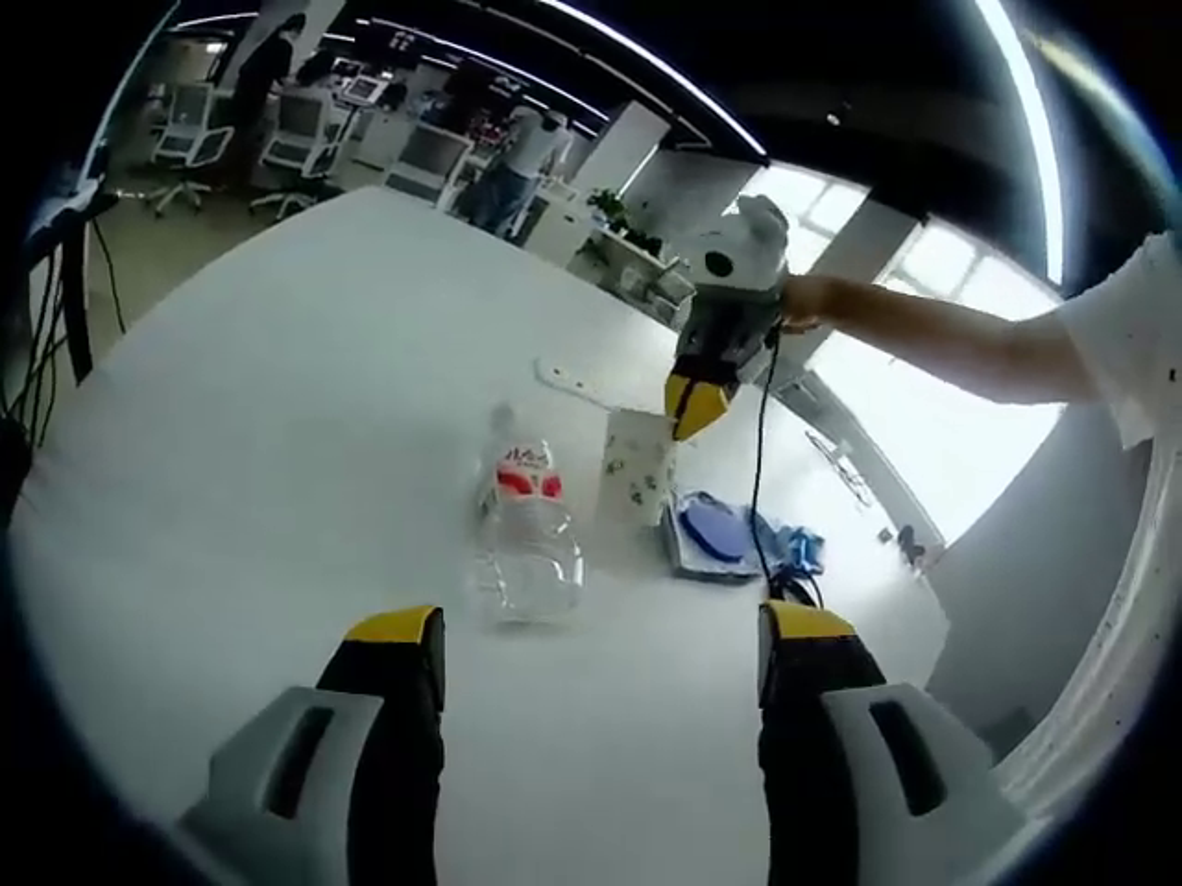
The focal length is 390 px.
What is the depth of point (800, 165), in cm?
305.0
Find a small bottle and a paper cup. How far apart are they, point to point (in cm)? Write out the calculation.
Small bottle: at (527, 571), depth ≈ 21.6 cm
Paper cup: at (638, 447), depth ≈ 28.0 cm
Gap in the image plane ≈ 10.0 cm
Depth gap = 28.0 − 21.6 = 6.4 cm
Distance = √(gap in the image plane² + depth gap²) = √(10.0² + 6.4²) = 11.9 cm
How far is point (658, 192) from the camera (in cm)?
537.6
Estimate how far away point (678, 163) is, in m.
5.115
